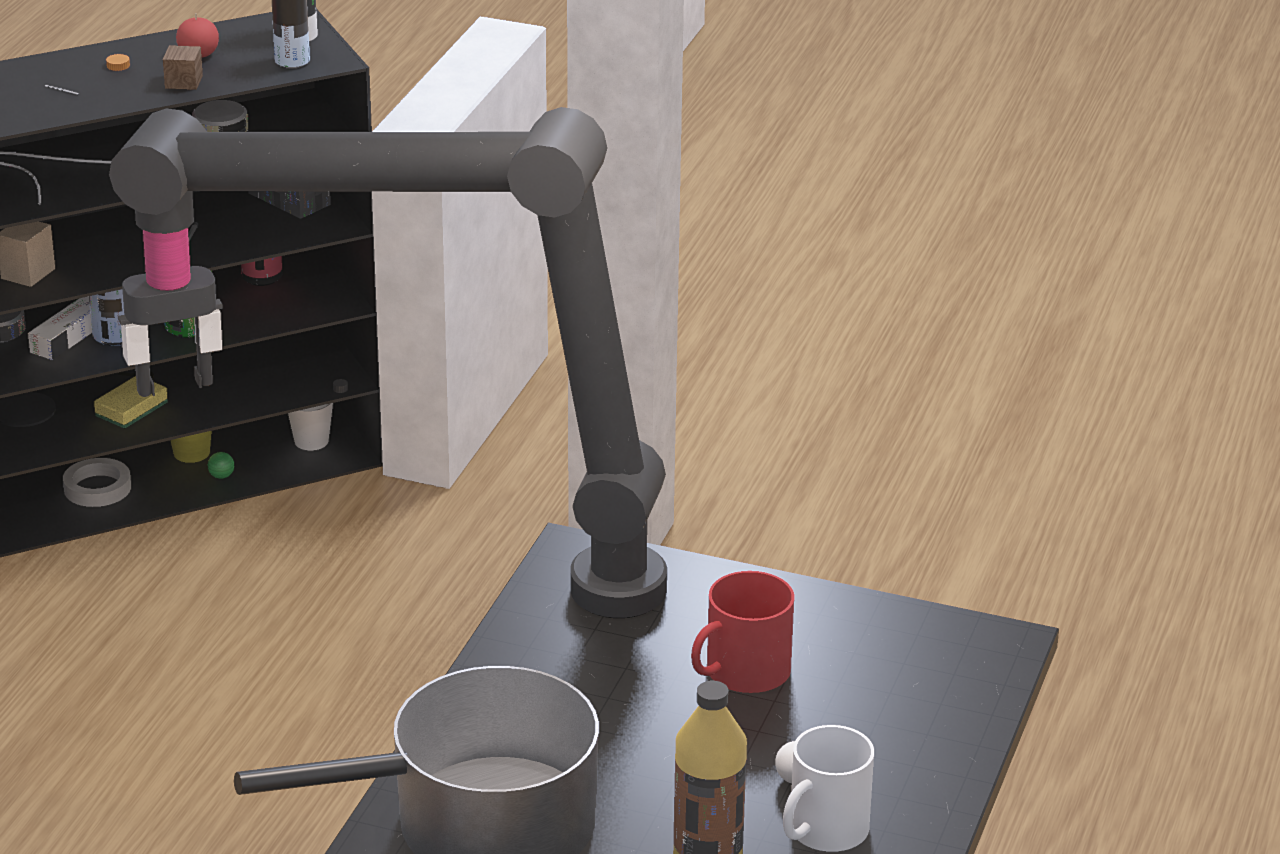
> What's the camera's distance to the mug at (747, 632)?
10.7 feet
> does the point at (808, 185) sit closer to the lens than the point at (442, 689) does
No
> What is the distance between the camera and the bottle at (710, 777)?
9.8 feet
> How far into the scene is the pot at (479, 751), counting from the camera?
10.5 feet
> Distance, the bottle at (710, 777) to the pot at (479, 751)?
1.0 feet
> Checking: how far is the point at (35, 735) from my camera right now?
14.9 feet
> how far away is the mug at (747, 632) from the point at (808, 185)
9.3 feet
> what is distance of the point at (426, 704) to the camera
10.3 feet
